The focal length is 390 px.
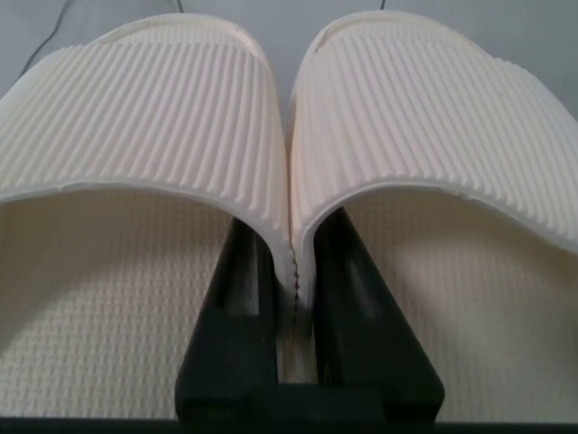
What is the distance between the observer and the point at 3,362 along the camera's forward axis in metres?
0.106

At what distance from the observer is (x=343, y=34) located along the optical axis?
6.08 inches

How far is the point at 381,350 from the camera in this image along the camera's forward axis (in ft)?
0.231

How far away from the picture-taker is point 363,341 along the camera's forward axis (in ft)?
0.236
